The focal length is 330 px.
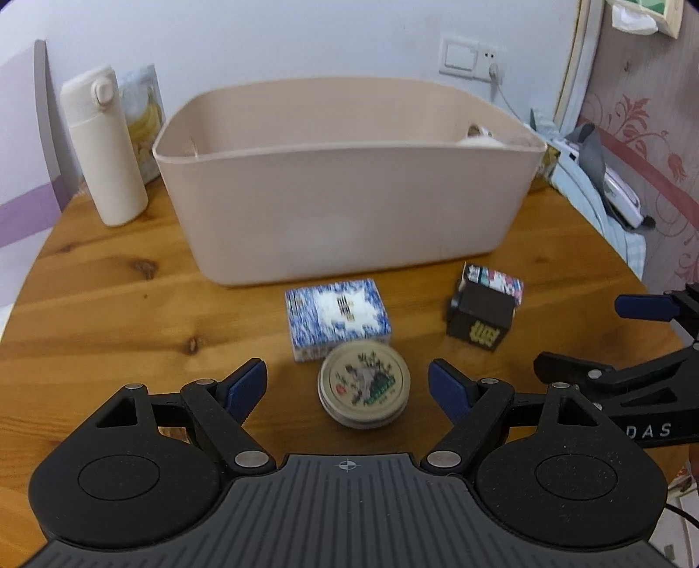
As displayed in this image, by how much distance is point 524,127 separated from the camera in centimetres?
23.6

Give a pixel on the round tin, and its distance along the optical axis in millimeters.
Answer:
(364,389), 177 millimeters

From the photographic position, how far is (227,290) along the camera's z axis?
9.77 inches

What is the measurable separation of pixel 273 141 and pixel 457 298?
10.33 inches

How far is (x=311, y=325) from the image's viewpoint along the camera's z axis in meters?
0.204

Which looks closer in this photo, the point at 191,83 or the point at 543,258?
the point at 543,258

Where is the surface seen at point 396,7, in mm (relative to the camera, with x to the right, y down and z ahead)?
(92, -521, 438)

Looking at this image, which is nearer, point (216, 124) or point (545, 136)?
point (216, 124)

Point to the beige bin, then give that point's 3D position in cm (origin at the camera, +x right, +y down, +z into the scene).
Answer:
[340, 218], at (-0.5, -4.3, 20.4)

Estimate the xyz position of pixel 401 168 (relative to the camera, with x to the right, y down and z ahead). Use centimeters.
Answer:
(3.1, -6.8, 18.0)

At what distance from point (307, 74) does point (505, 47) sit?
17.81 inches

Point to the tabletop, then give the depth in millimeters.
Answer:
(109, 306), 228 millimeters

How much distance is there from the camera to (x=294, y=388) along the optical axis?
19.7 centimetres

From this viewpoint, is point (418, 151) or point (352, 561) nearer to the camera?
point (352, 561)

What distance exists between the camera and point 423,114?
0.348 m

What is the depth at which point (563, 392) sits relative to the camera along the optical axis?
0.081m

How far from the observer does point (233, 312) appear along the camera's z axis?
0.234 metres

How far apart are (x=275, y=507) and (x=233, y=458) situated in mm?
18

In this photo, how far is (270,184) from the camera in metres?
0.172

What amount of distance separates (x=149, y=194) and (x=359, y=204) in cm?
30.8
